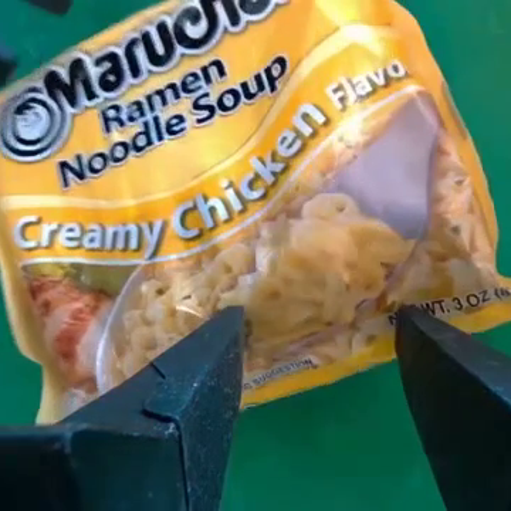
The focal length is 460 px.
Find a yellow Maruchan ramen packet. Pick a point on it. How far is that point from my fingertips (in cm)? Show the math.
Where the fingertips would meet: pixel (332, 334), depth ≈ 10.9 cm
Yellow Maruchan ramen packet: pixel (224, 163), depth ≈ 11.6 cm
Ahead = object depth - fingertip depth = 11.6 - 10.9 = 0.7 cm
Right of the fingertips ≈ -2.6 cm
Down from the fingertips ≈ -4.2 cm
Distance = √(ahead² + right² + down²) = √(0.7² + (-2.6)² + (-4.2)²) = 5.0 cm
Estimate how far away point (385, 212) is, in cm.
10.6
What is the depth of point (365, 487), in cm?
12.9
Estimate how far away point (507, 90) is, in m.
0.14
